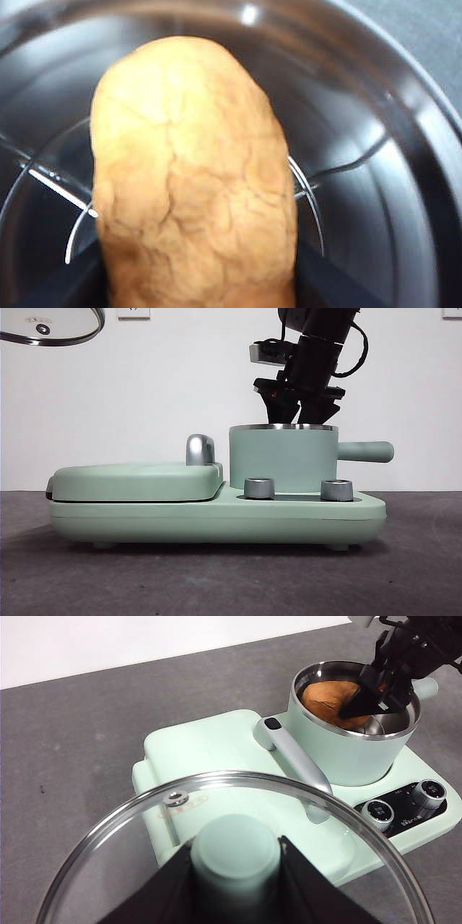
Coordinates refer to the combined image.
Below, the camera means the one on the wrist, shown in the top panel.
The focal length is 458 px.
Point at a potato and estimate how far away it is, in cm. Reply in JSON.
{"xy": [193, 202], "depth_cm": 9.7}
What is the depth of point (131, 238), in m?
0.099
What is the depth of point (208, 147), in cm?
10.0
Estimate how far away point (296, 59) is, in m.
0.157
